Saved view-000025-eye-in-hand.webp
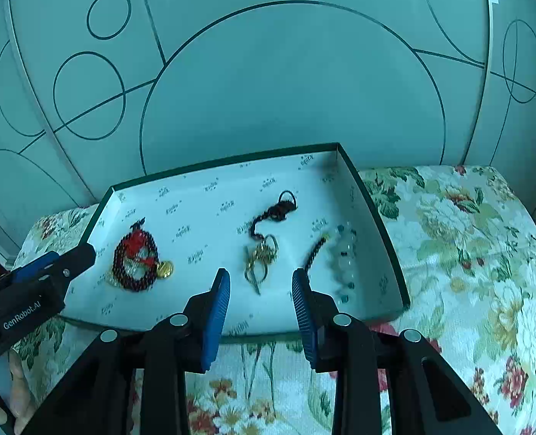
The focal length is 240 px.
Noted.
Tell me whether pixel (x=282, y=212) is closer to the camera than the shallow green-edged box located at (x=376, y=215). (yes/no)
no

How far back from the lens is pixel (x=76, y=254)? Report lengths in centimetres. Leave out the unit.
12.5

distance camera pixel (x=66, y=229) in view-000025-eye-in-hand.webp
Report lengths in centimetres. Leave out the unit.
31.2

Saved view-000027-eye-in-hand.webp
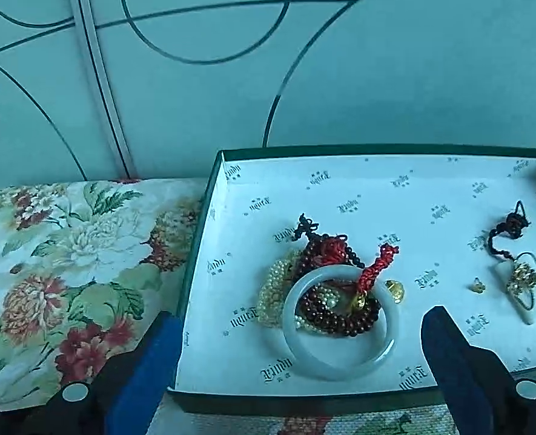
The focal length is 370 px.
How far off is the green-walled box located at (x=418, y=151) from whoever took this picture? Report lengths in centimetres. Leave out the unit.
30.4

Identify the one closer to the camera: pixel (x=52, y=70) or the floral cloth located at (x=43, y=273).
floral cloth located at (x=43, y=273)

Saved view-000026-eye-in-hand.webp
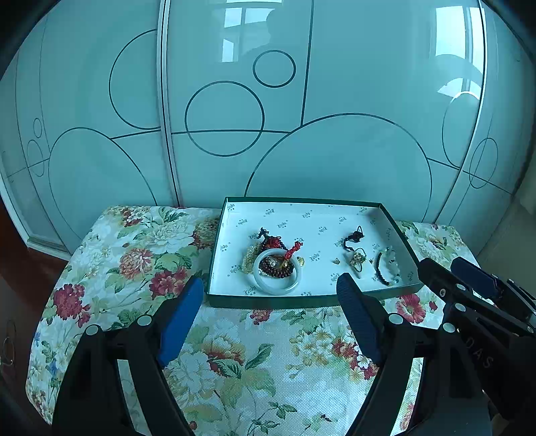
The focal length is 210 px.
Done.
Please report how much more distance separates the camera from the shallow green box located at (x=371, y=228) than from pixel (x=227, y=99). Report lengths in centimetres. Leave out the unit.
8.0

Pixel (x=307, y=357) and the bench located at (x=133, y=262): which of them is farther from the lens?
bench located at (x=133, y=262)

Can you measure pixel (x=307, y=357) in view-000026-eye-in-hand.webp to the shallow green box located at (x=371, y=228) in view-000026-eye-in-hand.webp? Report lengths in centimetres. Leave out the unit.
29.1

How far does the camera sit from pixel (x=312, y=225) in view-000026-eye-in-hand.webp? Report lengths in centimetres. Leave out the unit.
38.7

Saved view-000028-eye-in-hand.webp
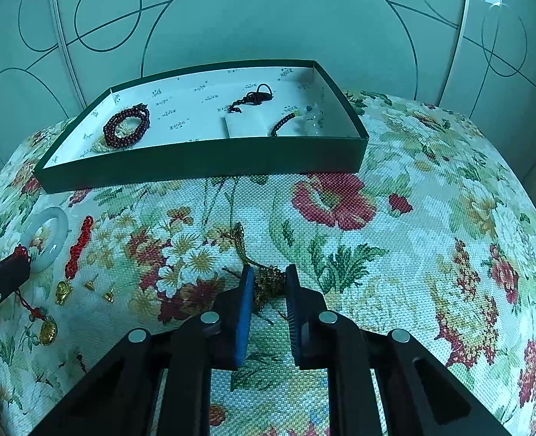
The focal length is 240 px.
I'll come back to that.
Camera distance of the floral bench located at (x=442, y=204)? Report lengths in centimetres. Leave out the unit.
16.4

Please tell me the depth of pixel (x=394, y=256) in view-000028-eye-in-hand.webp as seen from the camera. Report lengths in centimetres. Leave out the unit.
13.8

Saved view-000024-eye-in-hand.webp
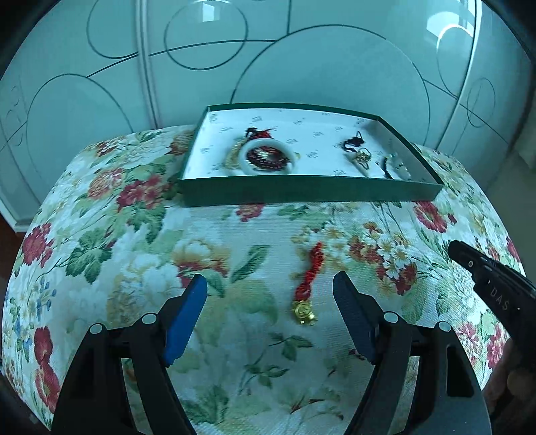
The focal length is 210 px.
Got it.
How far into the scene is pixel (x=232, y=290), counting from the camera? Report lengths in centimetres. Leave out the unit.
14.9

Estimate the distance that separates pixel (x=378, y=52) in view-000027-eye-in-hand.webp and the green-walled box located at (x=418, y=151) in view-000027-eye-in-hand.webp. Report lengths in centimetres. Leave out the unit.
9.5

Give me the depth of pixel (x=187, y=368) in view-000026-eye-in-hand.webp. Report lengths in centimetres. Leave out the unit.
18.0

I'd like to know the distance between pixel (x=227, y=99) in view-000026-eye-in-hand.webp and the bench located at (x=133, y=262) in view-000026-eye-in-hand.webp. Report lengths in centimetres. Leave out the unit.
32.4

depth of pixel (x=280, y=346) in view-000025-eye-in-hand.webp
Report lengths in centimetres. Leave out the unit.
16.3

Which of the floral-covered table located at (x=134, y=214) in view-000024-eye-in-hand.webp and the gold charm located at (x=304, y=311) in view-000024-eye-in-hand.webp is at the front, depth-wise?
gold charm

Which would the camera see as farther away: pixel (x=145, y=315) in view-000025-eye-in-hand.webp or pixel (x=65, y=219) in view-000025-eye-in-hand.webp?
pixel (x=65, y=219) in view-000025-eye-in-hand.webp

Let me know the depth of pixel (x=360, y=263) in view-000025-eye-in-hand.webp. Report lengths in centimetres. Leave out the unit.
19.6

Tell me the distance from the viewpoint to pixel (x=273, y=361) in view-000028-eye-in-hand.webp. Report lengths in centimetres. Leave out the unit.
10.3

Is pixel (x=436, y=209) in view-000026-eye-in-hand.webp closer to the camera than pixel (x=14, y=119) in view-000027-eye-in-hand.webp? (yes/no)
no

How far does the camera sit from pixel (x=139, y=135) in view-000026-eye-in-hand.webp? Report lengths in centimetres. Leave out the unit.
34.0

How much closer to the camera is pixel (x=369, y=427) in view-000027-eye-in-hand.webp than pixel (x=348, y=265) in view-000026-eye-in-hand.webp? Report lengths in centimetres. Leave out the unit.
14.5

